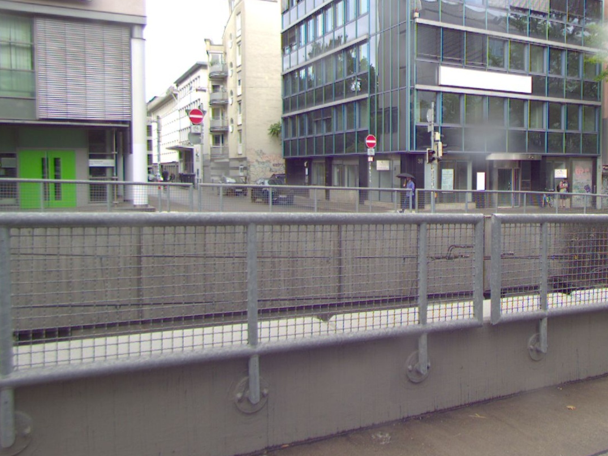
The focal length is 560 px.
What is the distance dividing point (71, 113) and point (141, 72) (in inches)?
110

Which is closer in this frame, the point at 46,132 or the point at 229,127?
the point at 46,132

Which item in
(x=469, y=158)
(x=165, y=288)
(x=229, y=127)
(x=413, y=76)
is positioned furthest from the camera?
(x=229, y=127)

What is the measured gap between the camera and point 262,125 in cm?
5424

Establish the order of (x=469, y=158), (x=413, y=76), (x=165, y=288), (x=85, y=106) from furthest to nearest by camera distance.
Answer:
(x=469, y=158) → (x=413, y=76) → (x=85, y=106) → (x=165, y=288)

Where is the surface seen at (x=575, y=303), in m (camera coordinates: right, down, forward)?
(7.69, 2.08, 15.09)

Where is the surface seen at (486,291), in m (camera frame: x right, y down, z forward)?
(4.68, 1.57, 13.95)

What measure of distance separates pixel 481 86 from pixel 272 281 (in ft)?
69.0

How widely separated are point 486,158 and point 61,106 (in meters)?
20.8

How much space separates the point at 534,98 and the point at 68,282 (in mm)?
28193

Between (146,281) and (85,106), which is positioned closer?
(146,281)

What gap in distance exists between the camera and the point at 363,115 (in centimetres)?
2588

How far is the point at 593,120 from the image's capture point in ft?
106

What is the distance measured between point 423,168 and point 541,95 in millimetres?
8841

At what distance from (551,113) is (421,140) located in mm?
14336

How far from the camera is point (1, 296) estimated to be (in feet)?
31.7

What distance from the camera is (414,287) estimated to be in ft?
42.2

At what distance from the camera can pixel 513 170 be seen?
1221 inches

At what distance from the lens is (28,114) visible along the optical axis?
68.1ft

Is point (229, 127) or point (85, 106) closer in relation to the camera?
point (85, 106)

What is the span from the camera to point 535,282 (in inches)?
567

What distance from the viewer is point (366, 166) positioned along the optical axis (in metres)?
26.2

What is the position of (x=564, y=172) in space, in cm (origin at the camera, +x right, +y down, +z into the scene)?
(1587, -321, 3205)
